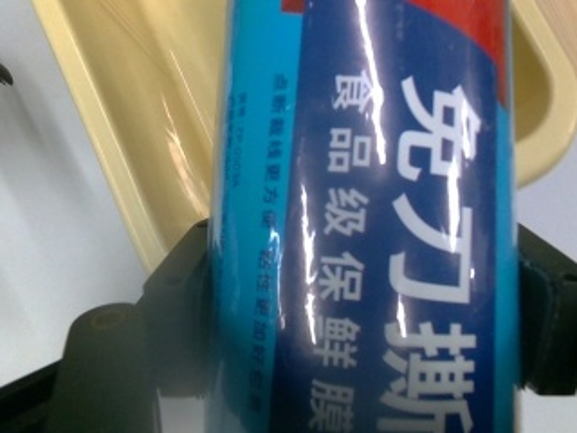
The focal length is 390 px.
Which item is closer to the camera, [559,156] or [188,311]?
[188,311]

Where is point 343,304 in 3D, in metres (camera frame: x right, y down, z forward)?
(0.009, 0.014, 0.060)

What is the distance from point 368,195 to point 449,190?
0.01 meters

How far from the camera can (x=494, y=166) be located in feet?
0.21

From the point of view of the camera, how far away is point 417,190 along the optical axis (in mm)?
60

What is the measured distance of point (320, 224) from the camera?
0.06 m

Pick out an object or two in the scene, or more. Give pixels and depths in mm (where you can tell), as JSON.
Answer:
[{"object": "cream bin", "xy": [152, 136]}, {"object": "blue tube", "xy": [368, 224], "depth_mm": 60}]

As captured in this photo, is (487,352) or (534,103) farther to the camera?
(534,103)

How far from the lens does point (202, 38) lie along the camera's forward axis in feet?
0.97

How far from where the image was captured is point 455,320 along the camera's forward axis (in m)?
0.06

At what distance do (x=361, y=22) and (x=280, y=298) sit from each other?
0.05 metres

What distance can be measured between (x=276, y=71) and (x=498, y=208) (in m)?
0.04

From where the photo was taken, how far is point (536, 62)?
5.24 inches

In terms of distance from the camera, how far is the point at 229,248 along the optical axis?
7.0 cm

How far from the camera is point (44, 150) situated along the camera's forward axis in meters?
0.30

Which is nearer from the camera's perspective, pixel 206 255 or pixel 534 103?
pixel 206 255

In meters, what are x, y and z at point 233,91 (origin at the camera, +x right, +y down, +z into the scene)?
(-0.010, -0.022, 0.070)

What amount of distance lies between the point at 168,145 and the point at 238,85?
23.0cm
